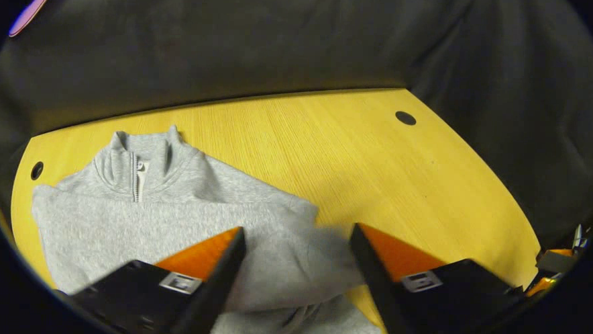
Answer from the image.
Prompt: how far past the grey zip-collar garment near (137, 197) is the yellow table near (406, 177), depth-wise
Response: I'd say 8.8 cm.

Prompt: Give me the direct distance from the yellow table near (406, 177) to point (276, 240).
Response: Somewhere around 22.6 cm.

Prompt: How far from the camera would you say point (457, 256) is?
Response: 22.1 cm, roughly.

